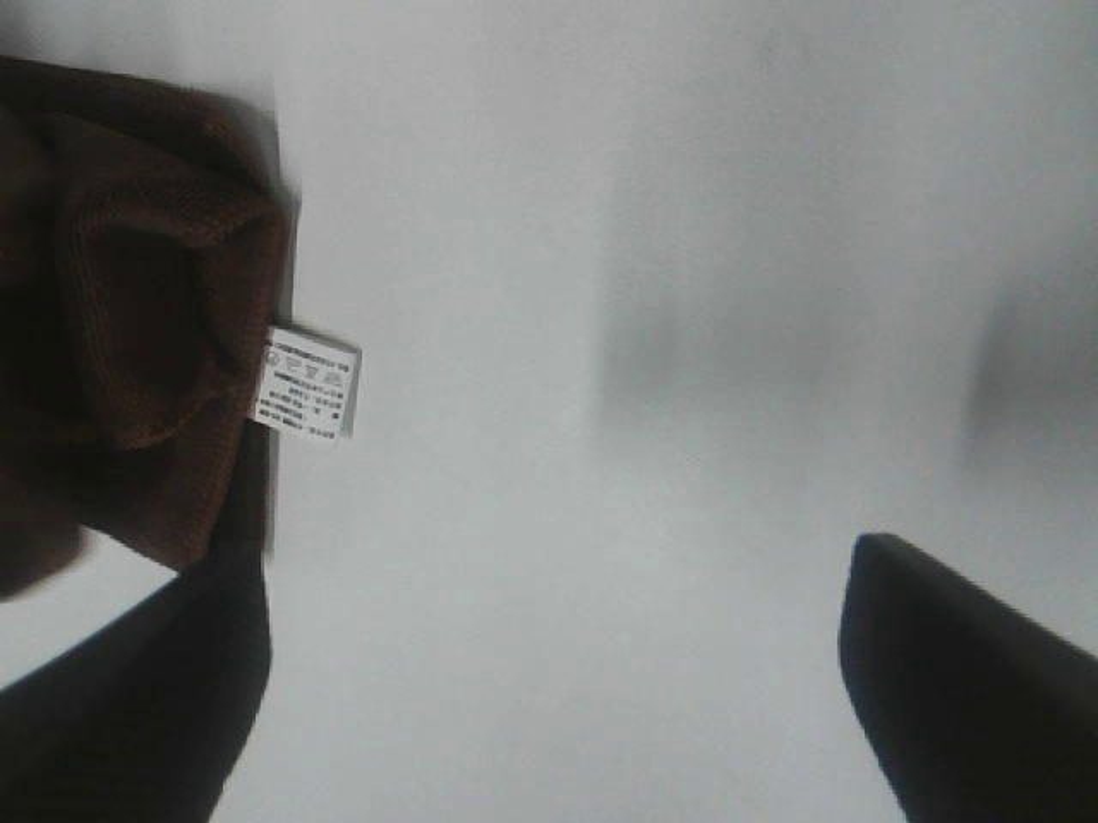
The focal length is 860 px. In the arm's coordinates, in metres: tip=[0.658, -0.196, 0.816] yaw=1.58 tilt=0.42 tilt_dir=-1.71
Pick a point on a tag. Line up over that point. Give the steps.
Tag: at (306, 386)
Going straight down, the gripper lands at: (678, 438)
Error right in the image: about -0.100 m
Error up in the image: about -0.003 m
Image right, in the arm's axes = (cos(yaw), sin(yaw)) = (cos(1.58), sin(1.58)) = (-0.009, 1.000)
Image up, in the arm's axes = (-sin(yaw), cos(yaw)) = (-1.000, -0.009)
Move = error right * image right + error up * image up = -0.100 * (-0.009, 1.000) + (-0.003) * (-1.000, -0.009) = (0.004, -0.100) m
Target = tip + move = (0.658, -0.196) + (0.004, -0.100) = (0.662, -0.296) m
Distance to move = sqrt(0.004^2 + (-0.100)^2) = 0.100 m
Already lined up (within 0.02 m)? 0.100 >= 0.02, so no
